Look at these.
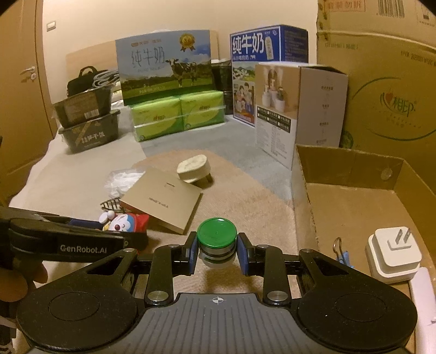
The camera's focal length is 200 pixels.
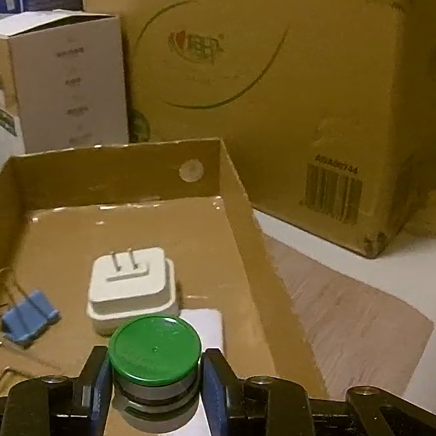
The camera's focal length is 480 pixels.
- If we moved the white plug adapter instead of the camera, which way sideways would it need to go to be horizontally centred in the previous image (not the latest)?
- left
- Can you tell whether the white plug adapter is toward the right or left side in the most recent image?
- left
